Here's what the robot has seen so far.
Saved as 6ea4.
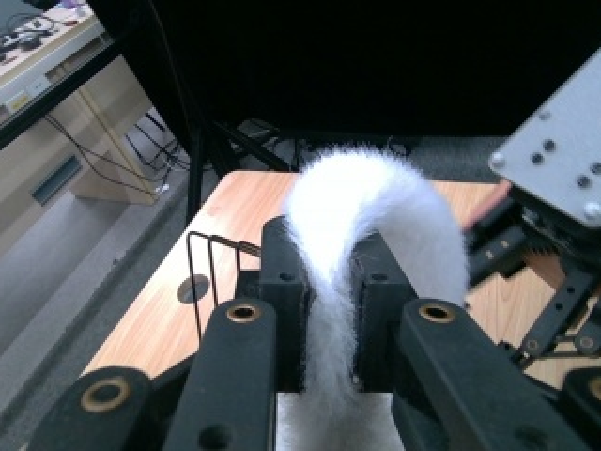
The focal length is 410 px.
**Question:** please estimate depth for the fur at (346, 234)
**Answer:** 0.10 m.

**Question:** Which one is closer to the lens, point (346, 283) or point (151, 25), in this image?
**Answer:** Point (346, 283).

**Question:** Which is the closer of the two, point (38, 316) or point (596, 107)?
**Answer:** Point (596, 107).

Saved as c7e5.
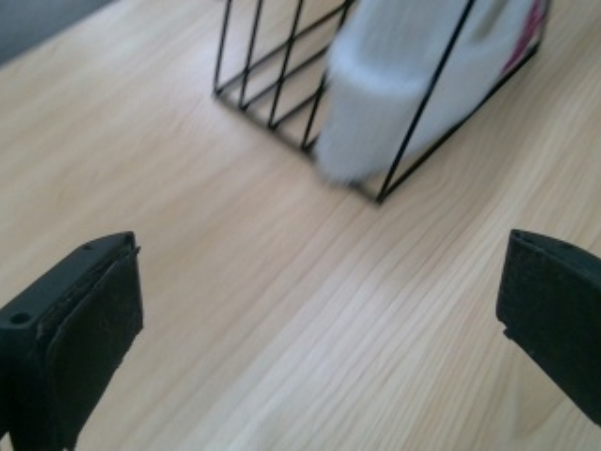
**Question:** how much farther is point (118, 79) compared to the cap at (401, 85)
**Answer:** 0.12 m.

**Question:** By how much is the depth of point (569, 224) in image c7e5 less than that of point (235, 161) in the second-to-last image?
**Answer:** 1.51 m.

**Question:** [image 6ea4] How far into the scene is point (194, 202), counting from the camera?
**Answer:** 1.55 m.

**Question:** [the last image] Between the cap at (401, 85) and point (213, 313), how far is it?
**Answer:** 0.15 m.

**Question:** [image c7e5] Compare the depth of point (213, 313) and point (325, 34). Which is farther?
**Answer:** Point (325, 34).

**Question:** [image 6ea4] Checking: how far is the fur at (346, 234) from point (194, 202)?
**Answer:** 1.51 m.

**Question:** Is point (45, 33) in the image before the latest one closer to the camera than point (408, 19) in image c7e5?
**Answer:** Nope.

